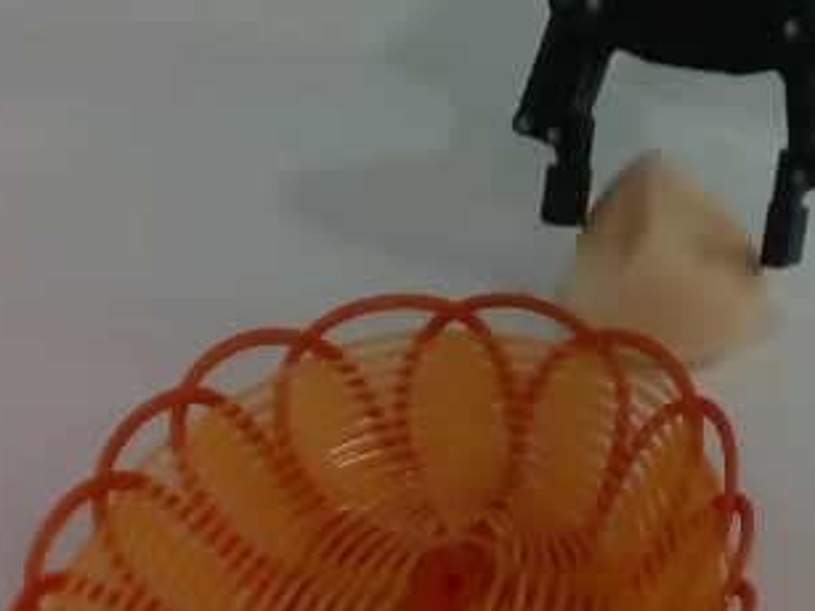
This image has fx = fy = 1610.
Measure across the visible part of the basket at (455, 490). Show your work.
True size ≈ 13.1 cm
Opposite edges: (65, 498), (744, 498)
Apparent size = 744 − 65 = 679 px
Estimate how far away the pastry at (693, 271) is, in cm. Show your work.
True size ≈ 5.8 cm
Opposite edges: (586, 220), (771, 308)
Apparent size = √((771 − 586)² + (308 − 220)²) = 205 px
Depth = focal length × true size / apparent size = 1610 × 5.8 / 205 = 45.6 cm
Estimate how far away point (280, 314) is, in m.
0.47
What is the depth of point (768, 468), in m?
0.42
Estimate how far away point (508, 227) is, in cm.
52.1
